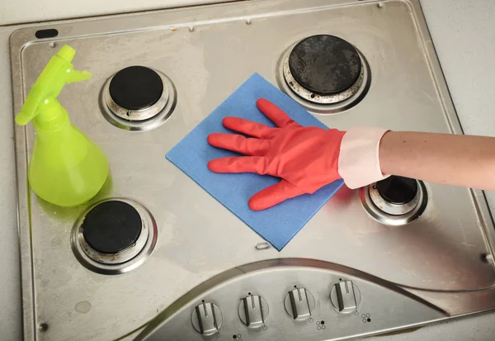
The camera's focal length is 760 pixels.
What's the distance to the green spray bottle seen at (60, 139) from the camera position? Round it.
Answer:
0.90 meters.
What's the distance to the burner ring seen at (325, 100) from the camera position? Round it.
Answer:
1.04 meters.
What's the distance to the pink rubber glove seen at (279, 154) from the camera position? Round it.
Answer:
0.99 meters.
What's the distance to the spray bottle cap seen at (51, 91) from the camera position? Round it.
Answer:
0.85 meters.
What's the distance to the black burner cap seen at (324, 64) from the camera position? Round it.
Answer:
1.04 meters.
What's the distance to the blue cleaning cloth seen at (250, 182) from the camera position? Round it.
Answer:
1.01 meters.
